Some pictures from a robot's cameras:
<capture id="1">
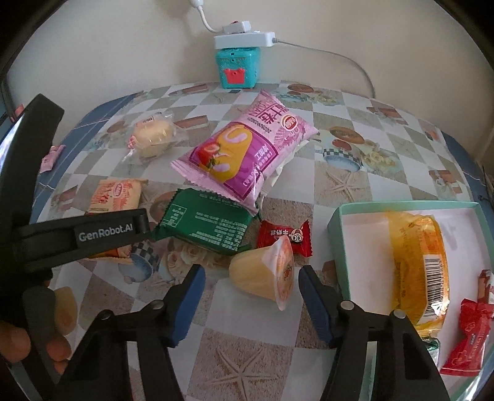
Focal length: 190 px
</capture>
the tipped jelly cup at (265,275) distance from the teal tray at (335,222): 6.8 cm
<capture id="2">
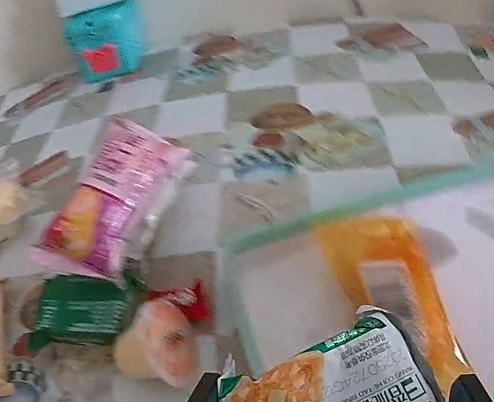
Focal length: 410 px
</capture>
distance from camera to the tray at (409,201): 25.0 cm
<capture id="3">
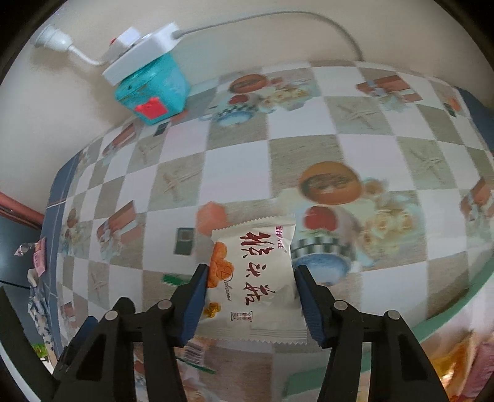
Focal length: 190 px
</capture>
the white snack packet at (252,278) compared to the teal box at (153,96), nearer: the white snack packet
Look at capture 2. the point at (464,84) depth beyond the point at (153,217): 10.5 cm
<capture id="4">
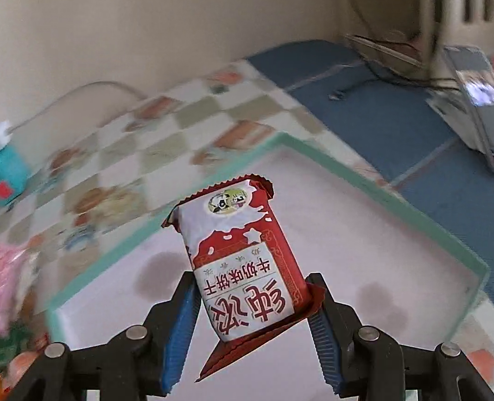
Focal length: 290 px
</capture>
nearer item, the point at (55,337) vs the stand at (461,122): the point at (55,337)
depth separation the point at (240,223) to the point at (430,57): 24.5 cm
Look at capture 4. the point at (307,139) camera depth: 31.1 cm
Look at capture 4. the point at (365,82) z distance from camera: 37.0 cm
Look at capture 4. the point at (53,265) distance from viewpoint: 27.4 cm
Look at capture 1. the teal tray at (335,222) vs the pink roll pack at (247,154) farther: the teal tray
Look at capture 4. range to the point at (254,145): 32.2 cm
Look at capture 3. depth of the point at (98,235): 20.4 cm
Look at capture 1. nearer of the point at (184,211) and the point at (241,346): the point at (241,346)
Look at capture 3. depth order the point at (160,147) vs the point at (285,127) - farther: the point at (160,147)
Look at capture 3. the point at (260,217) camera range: 15.0 cm
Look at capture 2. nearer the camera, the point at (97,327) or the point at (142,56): the point at (97,327)
